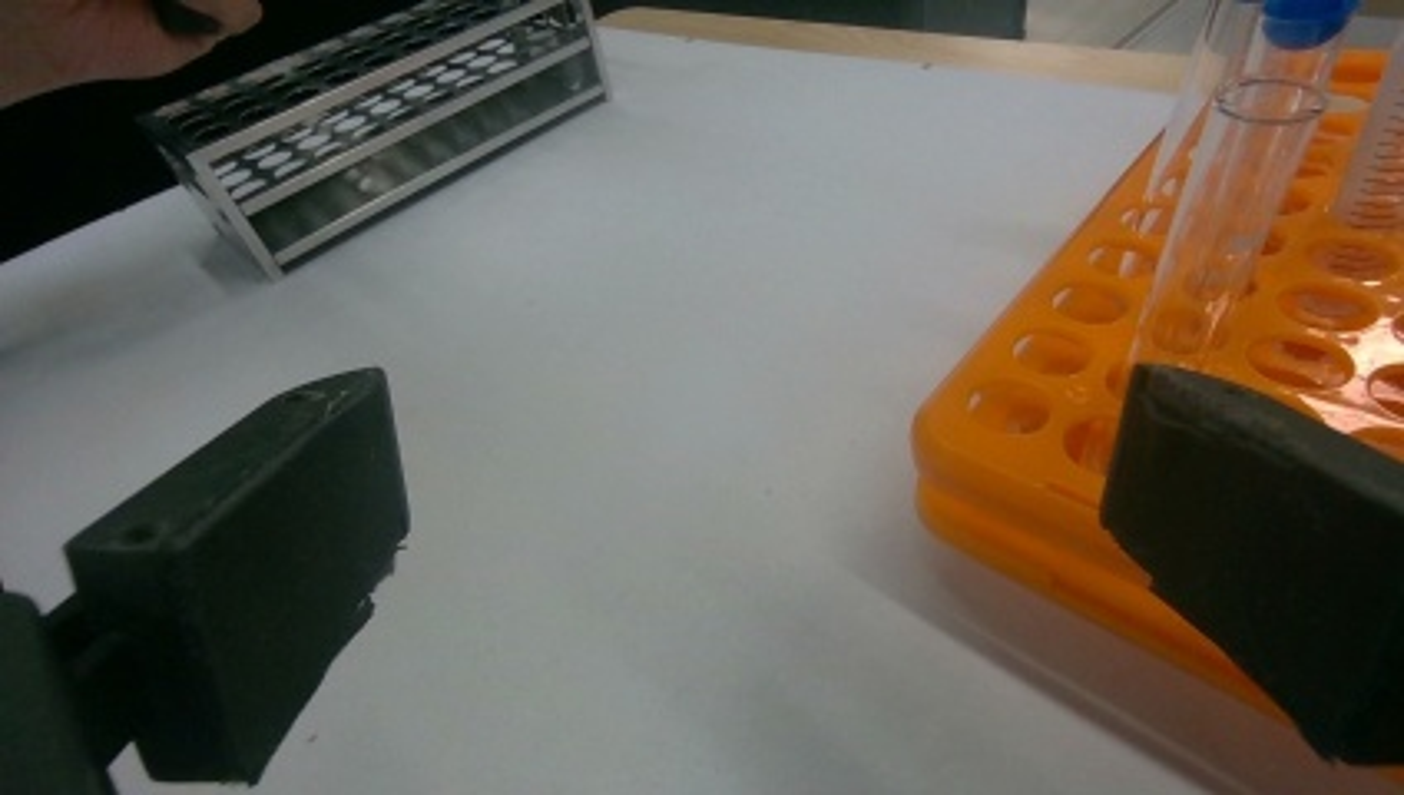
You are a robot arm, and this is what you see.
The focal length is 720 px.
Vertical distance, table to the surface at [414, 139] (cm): 3.1
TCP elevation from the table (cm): 9.3
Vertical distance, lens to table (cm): 17.6
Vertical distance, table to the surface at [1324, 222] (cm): 4.8
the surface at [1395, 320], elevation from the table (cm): 4.8
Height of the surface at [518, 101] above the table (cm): 2.4
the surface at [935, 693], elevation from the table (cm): 0.0
